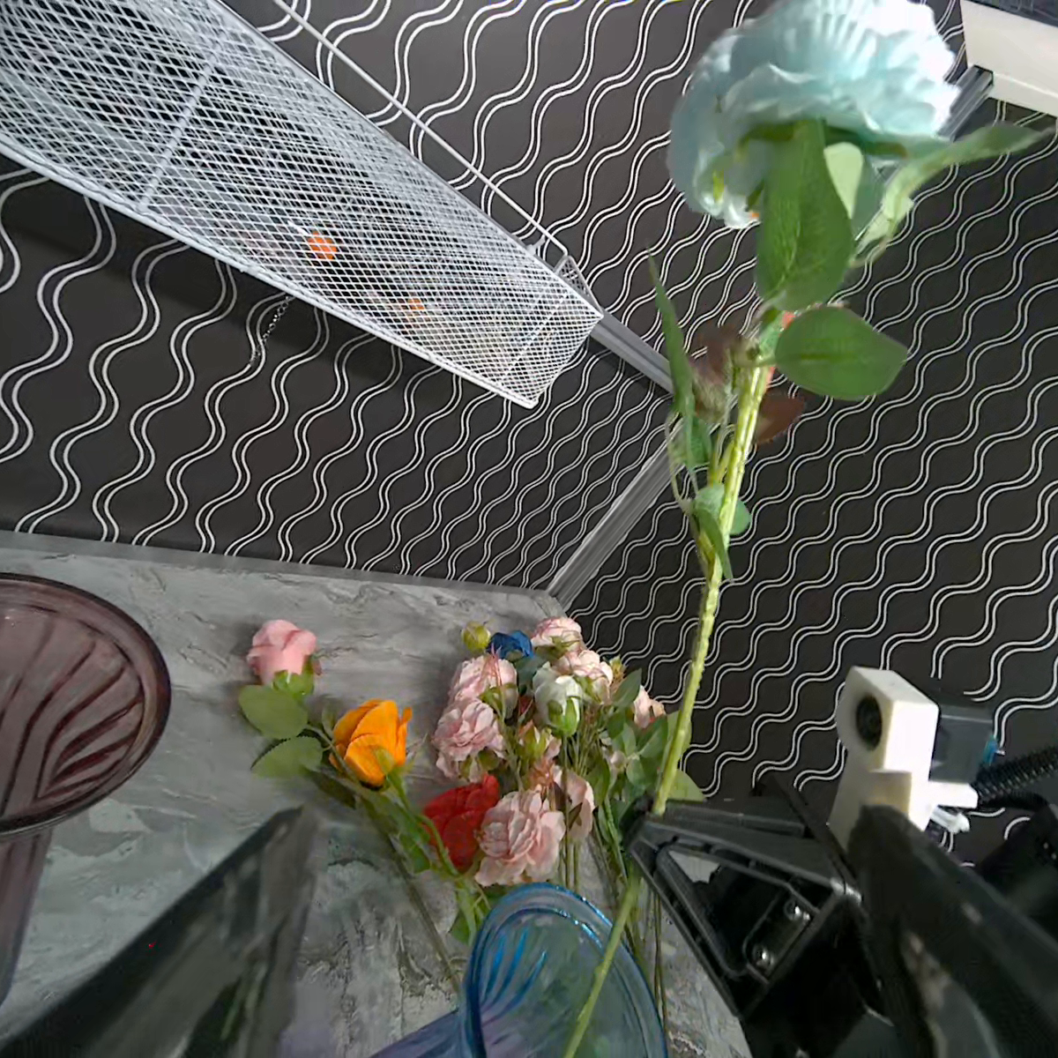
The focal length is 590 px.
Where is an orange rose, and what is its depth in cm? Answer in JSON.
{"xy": [371, 729], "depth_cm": 49.9}
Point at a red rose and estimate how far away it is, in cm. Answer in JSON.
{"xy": [459, 806], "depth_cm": 51.5}
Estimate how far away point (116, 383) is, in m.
0.475
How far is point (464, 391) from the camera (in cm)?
68.2
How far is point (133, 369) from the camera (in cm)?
47.6
